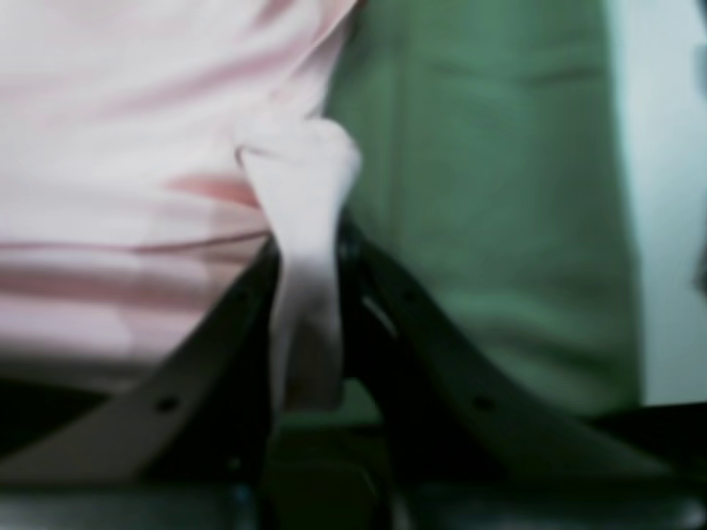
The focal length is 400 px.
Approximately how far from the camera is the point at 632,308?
0.987 ft

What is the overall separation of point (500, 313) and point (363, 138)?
0.507ft

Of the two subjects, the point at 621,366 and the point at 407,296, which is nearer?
the point at 407,296

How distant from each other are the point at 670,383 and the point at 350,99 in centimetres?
30.2

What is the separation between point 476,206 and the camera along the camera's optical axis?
29.4 centimetres

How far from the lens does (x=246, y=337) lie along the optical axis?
0.073 meters

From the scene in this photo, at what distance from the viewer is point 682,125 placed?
1.149ft

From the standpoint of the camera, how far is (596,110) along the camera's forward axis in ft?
1.091

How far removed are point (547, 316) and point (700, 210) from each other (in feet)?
0.553

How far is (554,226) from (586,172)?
0.055m

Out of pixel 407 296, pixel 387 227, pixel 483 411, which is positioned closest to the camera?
pixel 483 411

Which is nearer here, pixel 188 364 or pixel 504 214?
pixel 188 364

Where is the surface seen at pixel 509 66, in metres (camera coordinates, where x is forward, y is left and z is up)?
(0.325, -0.123, 0.156)

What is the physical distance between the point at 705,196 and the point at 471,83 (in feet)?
0.689

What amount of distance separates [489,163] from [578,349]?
0.471 feet

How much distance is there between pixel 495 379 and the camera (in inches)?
2.53

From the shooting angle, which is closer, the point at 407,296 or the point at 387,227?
the point at 407,296

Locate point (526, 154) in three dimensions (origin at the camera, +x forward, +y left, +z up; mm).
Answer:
(311, -130, 83)

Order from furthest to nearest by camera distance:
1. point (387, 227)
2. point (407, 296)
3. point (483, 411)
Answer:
point (387, 227) → point (407, 296) → point (483, 411)

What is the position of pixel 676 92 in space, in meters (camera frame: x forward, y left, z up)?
(0.357, -0.274, 0.147)

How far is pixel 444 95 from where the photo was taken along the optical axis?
0.309m

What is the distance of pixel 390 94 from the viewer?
0.301 metres

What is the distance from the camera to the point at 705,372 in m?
0.301
